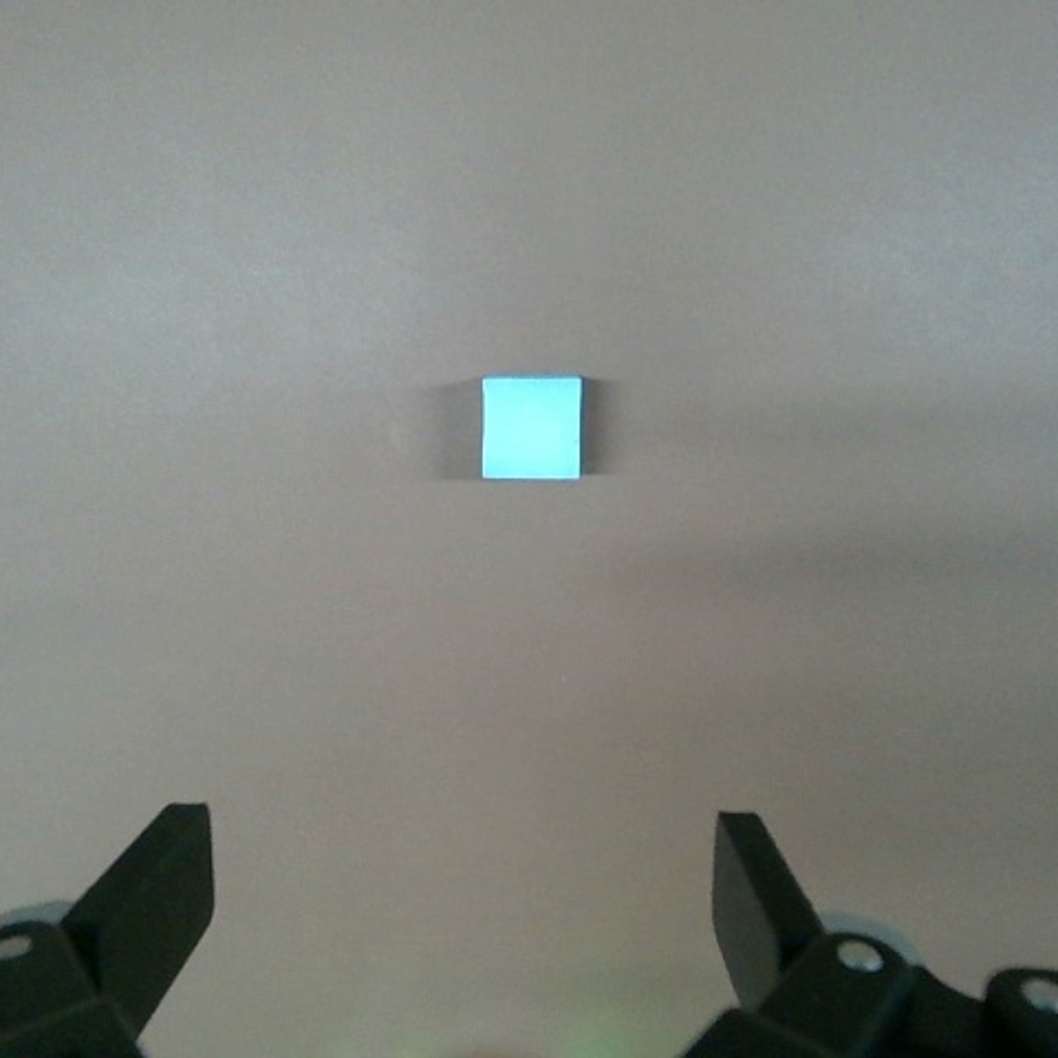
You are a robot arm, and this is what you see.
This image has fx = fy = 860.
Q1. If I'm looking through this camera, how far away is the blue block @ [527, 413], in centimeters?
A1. 54.0 cm

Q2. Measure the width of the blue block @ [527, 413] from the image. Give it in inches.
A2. 2.4 in

